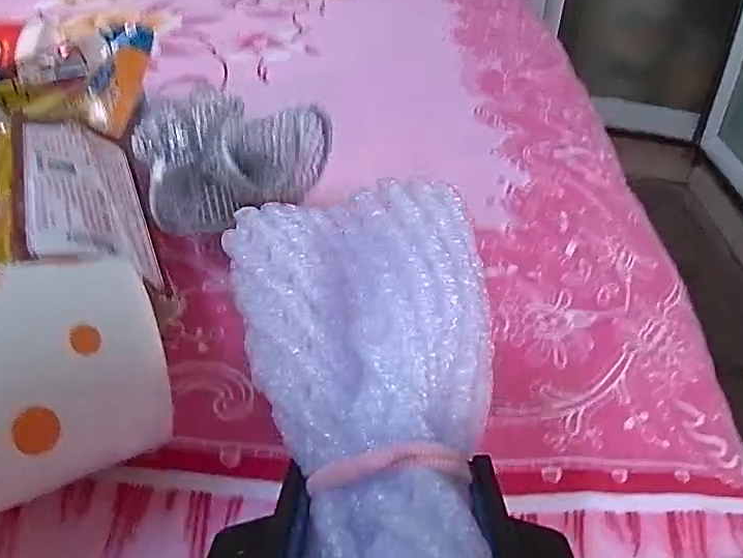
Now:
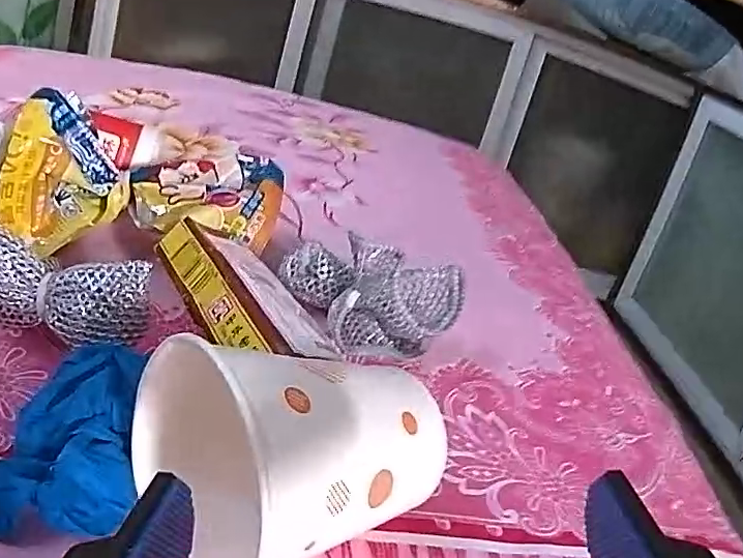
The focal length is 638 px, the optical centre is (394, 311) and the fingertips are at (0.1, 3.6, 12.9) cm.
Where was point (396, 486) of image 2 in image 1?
[67, 426]
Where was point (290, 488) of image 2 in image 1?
out of view
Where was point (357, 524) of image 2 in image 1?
[22, 474]
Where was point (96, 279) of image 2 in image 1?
out of view
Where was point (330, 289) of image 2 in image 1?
[185, 158]
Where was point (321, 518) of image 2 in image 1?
out of view
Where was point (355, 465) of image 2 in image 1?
out of view
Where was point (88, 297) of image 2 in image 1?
out of view
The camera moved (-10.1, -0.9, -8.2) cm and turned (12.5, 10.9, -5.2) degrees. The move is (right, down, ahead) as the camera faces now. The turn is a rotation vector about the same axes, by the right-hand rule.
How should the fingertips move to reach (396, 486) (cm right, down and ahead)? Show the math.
Match in image 1: (67, 426)
Lens distortion: large, but it has little effect on this depth
Corrected for the turn = (67, 426) rotated by (-12.5, -10.9, 5.2) degrees = (-154, 562)
Disparity in x = -154 - 396 = -550 px
Pixels from centre = -154 - 394 = -548 px
Depth = (focal length * move right - pixels from centre * move ahead) / disparity = (638 * (-10.1) - (-548) * (-8.2)) / (-550) = (-6443.8 - 4493.6) / (-550) = -10937.4 / (-550) = 19.9 cm
Right of the camera ≈ 0.1 cm
Down from the camera ≈ 5.6 cm
Offset = (right, down, depth) - fingertips = (0.1, 5.6, 19.9) - (0.1, 3.6, 12.9) = (0.0, 2.0, 7.0) cm
Is that point where the fingertips would close? no
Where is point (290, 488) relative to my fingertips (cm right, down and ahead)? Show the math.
Match in image 1: out of view, so can't triangulate
Estimated depth ≈ 15.0 cm
Right of the camera ≈ -2.6 cm
Down from the camera ≈ 4.3 cm
Offset = (right, down, depth) - fingertips = (-2.6, 4.3, 15.0) - (0.1, 3.6, 12.9) = (-2.7, 0.7, 2.1) cm
Is that point where the fingertips would close? no
